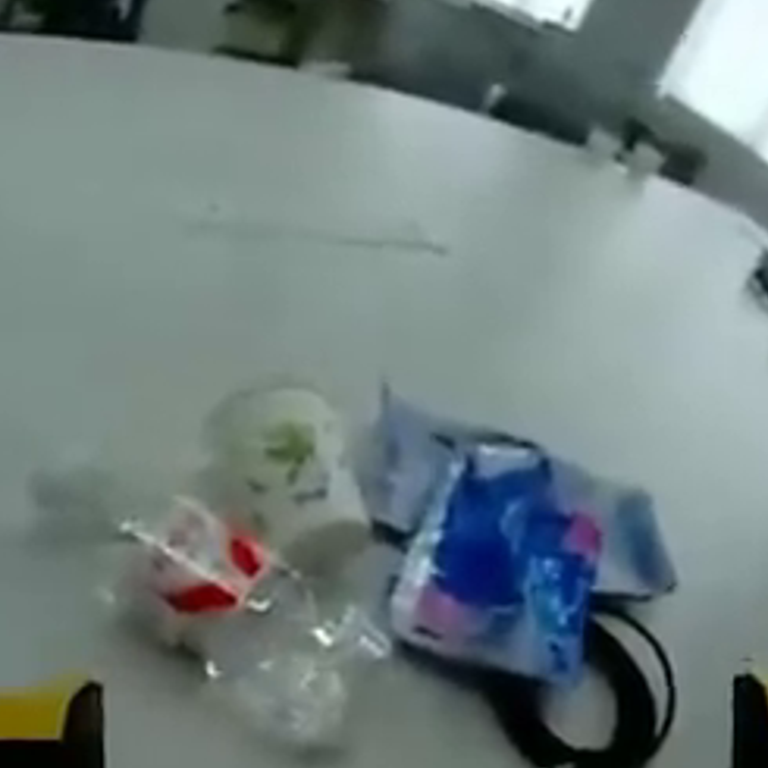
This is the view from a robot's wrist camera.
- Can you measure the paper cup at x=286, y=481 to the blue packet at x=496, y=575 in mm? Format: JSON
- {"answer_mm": 116}
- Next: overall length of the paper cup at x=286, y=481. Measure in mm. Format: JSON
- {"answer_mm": 94}
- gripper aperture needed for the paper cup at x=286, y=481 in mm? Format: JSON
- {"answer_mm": 65}
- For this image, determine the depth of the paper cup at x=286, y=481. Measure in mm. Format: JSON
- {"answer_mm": 305}
